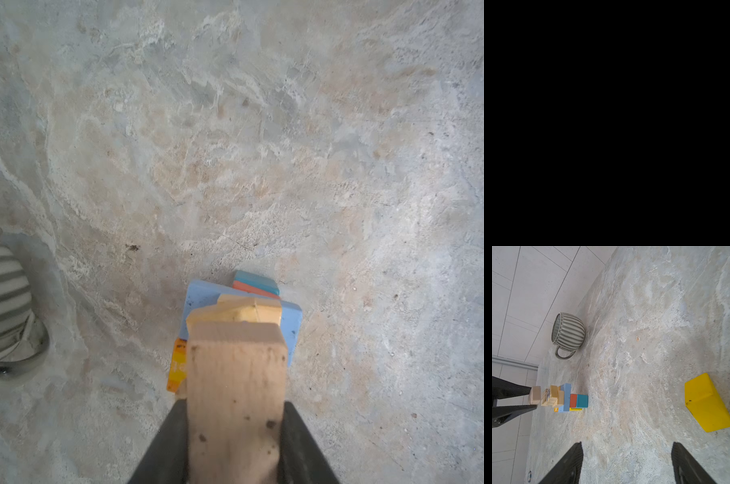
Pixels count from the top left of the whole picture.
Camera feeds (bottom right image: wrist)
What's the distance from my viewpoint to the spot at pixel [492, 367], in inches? 32.8 in
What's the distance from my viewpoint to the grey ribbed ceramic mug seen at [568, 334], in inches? 15.5 in
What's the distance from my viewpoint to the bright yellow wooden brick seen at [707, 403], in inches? 4.7 in
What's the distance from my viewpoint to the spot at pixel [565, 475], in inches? 2.7 in
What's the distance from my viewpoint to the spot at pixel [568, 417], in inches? 16.4 in
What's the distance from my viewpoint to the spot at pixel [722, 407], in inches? 4.6 in
